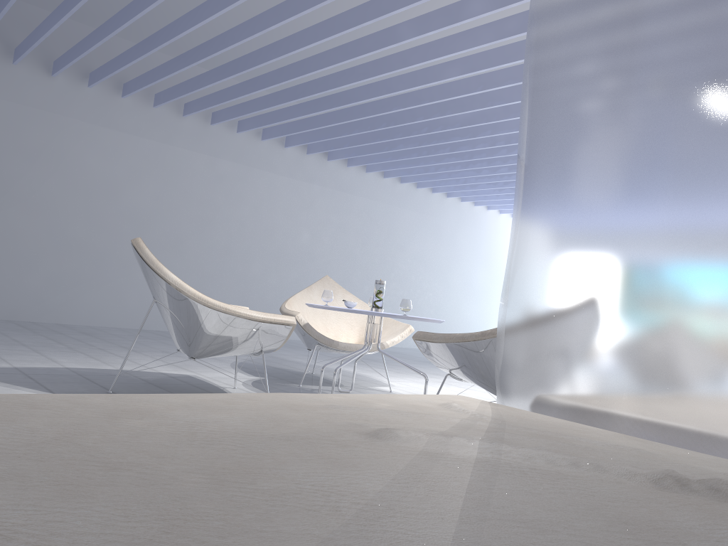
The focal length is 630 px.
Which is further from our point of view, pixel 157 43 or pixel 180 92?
pixel 180 92

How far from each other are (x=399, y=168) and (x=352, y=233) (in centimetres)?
114

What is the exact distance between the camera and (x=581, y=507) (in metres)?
0.57

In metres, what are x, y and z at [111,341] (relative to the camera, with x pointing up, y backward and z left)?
(-0.58, -5.34, 2.13)

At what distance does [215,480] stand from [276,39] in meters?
6.29

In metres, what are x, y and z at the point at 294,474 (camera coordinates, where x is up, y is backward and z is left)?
(-0.18, -0.57, 0.06)

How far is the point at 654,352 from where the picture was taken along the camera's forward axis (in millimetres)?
1202

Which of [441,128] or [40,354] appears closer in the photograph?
[40,354]

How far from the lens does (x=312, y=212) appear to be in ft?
27.7

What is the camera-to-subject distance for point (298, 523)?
1.48ft

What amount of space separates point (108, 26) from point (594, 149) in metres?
4.83

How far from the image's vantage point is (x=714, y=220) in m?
1.13

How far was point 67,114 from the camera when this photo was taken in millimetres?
6404

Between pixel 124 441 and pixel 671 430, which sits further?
pixel 671 430

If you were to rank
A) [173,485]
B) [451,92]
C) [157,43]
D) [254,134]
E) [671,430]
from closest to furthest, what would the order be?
[173,485] → [671,430] → [157,43] → [451,92] → [254,134]

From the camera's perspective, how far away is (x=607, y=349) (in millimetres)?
1258

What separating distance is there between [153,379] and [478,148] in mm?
4689

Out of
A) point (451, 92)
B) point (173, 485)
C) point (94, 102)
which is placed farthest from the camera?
point (94, 102)

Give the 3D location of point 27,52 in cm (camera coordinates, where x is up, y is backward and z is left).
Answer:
(199, -568, 303)

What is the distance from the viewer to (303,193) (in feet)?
27.4

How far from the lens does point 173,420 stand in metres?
0.74

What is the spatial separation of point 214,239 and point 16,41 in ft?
9.23

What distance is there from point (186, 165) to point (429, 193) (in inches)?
160
